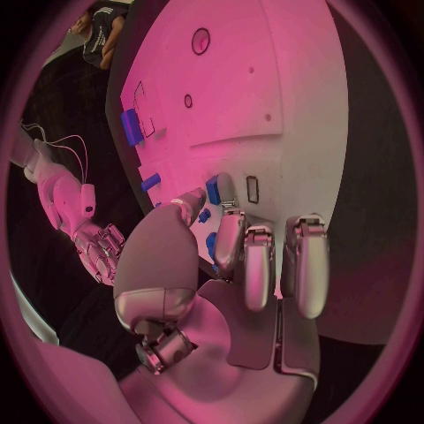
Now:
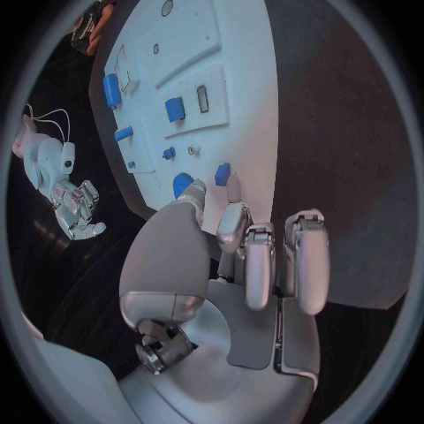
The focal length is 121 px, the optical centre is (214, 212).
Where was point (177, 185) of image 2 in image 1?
[209, 245]
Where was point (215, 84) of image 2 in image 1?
[270, 180]
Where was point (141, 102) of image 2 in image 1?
[170, 153]
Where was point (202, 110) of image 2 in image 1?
[250, 200]
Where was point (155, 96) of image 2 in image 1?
[187, 155]
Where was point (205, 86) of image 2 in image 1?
[257, 178]
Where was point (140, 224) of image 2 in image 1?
hidden
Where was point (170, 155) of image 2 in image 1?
[206, 217]
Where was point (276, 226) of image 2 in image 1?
hidden
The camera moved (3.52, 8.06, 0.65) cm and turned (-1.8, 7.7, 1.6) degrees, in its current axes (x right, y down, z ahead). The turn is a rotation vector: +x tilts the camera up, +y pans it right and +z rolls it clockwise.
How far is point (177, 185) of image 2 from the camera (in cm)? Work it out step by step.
In image 1: (209, 245)
Lens distortion: too large to triangulate
Depth ≈ 21.0 cm
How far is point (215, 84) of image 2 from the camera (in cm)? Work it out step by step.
In image 1: (270, 180)
Lens distortion: too large to triangulate
Depth ≈ 10.0 cm
